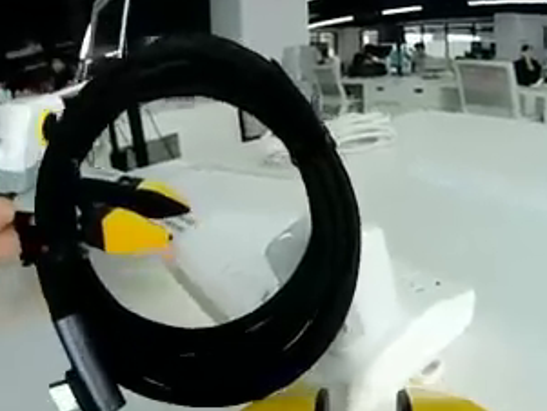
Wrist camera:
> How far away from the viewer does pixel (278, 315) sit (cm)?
Approx. 10.2cm
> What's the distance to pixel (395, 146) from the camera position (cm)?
Approx. 61.4cm
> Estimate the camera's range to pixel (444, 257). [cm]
Approx. 25.8cm
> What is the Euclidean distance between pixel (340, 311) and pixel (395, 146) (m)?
Approx. 0.561m
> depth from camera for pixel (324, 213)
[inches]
Approx. 4.1in
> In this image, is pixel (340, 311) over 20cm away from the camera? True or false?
False
